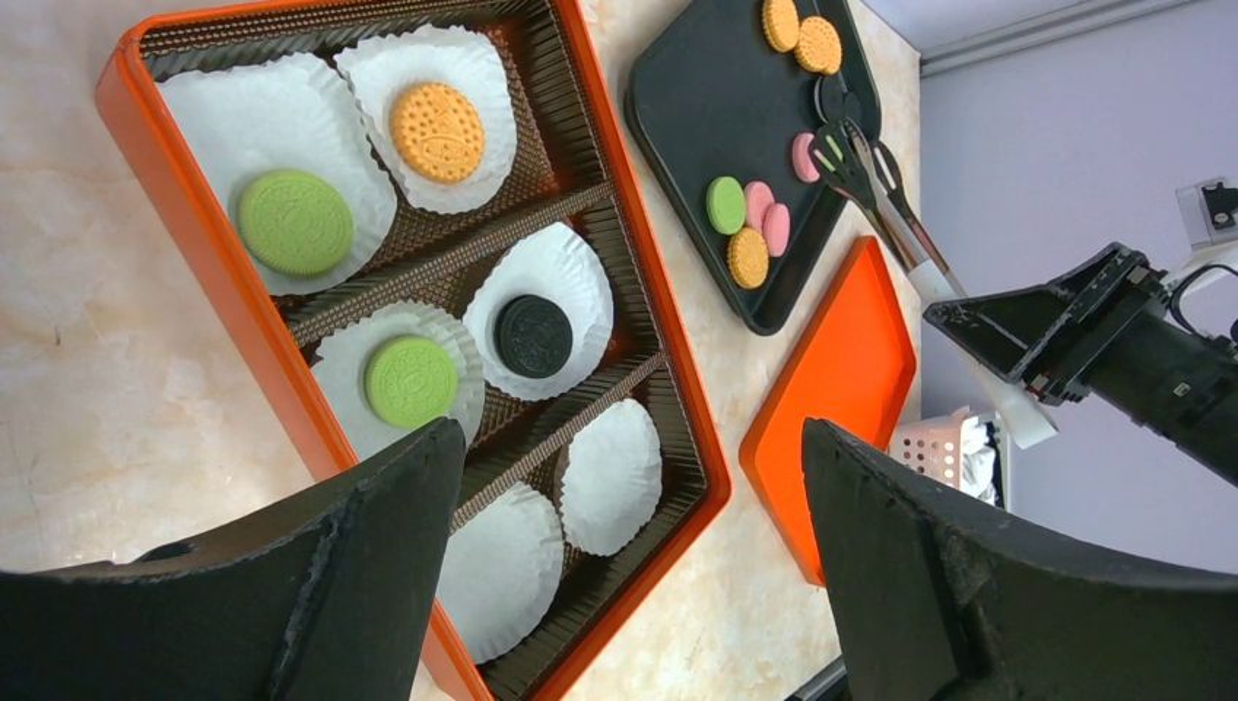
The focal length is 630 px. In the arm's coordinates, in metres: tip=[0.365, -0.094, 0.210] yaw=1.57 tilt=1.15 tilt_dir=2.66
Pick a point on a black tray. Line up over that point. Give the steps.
Black tray: at (720, 101)
Where the gripper would land: (331, 415)
Offset right in the picture ≈ 0.287 m
Offset up in the picture ≈ 0.243 m
Picture right, in the arm's axes = (cos(yaw), sin(yaw)) = (cos(1.57), sin(1.57)) = (0.001, 1.000)
Picture up, in the arm's axes = (-sin(yaw), cos(yaw)) = (-1.000, 0.001)
Move = offset right × picture right + offset up × picture up = 0.287 × (0.001, 1.000) + 0.243 × (-1.000, 0.001) = (-0.243, 0.287) m
Target = tip + move = (0.365, -0.094) + (-0.243, 0.287) = (0.122, 0.193) m
Length of the move = √((-0.243)² + 0.287²) = 0.376 m
Already lined up (within 0.02 m)? 0.376 ≥ 0.02, so no
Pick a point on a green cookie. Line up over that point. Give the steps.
Green cookie: at (294, 222)
Where the gripper would land: (331, 415)
Offset right in the picture ≈ -0.022 m
Offset up in the picture ≈ 0.081 m
Picture right, in the arm's axes = (cos(yaw), sin(yaw)) = (cos(1.57), sin(1.57)) = (0.001, 1.000)
Picture up, in the arm's axes = (-sin(yaw), cos(yaw)) = (-1.000, 0.001)
Move = offset right × picture right + offset up × picture up = -0.022 × (0.001, 1.000) + 0.081 × (-1.000, 0.001) = (-0.081, -0.022) m
Target = tip + move = (0.365, -0.094) + (-0.081, -0.022) = (0.284, -0.116) m
Length of the move = √((-0.081)² + (-0.022)²) = 0.084 m
Already lined up (within 0.02 m)? 0.084 ≥ 0.02, so no
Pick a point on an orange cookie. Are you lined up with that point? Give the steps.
Orange cookie: at (435, 123)
Where the gripper would land: (331, 415)
Offset right in the picture ≈ 0.038 m
Offset up in the picture ≈ 0.141 m
Picture right, in the arm's axes = (cos(yaw), sin(yaw)) = (cos(1.57), sin(1.57)) = (0.001, 1.000)
Picture up, in the arm's axes = (-sin(yaw), cos(yaw)) = (-1.000, 0.001)
Move = offset right × picture right + offset up × picture up = 0.038 × (0.001, 1.000) + 0.141 × (-1.000, 0.001) = (-0.141, 0.038) m
Target = tip + move = (0.365, -0.094) + (-0.141, 0.038) = (0.224, -0.056) m
Length of the move = √((-0.141)² + 0.038²) = 0.146 m
Lined up (within 0.02 m)? 0.146 ≥ 0.02, so no
